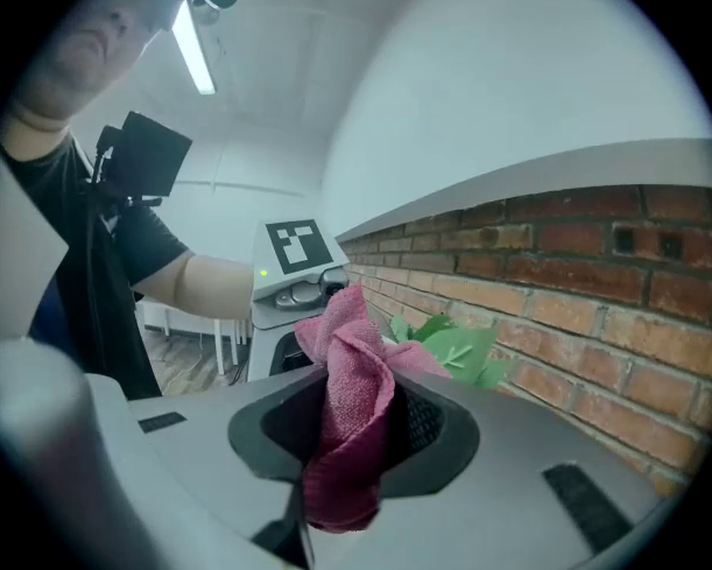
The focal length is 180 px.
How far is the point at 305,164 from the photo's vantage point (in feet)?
7.055

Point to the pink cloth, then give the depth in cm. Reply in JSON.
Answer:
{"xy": [350, 419], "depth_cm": 8.4}

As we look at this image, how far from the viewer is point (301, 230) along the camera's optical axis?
0.169 meters

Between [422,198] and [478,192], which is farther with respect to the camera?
[422,198]

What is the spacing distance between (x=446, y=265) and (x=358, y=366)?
1.381 feet

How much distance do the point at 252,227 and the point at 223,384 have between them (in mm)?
1902

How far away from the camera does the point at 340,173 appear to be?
111.2 cm

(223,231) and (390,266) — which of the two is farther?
(223,231)

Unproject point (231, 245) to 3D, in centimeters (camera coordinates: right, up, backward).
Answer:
(-167.5, 52.9, -205.5)

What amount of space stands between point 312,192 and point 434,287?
2.354 metres

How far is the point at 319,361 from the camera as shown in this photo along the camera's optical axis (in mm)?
105

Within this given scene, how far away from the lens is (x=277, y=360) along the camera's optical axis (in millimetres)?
129

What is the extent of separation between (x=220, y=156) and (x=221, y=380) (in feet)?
9.324

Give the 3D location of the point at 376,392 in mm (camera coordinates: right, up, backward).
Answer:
(12, -61, -91)

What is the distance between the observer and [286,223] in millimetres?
163

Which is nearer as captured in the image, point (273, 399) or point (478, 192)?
point (273, 399)

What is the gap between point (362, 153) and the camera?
708 mm

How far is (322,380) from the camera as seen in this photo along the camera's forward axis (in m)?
0.092
